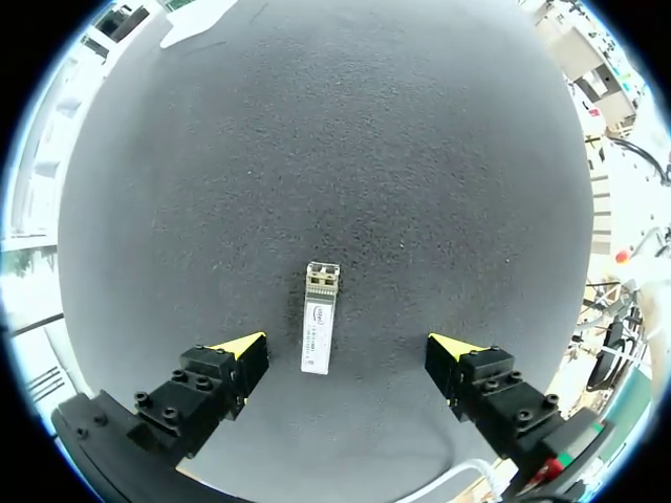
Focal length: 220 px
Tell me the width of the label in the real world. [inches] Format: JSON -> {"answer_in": 0.5}
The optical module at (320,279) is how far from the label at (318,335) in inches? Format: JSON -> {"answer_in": 1.0}
